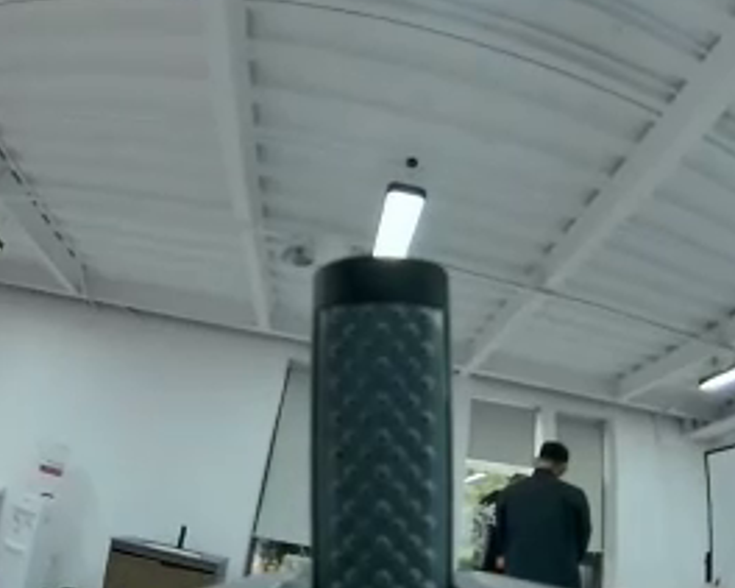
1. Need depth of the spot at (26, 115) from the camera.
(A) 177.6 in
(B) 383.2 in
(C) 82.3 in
C
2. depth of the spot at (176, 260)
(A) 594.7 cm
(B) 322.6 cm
B
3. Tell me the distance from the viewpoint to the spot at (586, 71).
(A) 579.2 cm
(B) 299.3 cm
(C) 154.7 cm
C
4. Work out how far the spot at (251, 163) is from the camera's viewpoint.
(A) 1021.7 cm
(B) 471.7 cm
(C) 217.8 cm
C
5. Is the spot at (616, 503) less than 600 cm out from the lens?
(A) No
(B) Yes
B
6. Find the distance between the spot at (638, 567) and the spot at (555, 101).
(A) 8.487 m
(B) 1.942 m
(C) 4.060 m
C
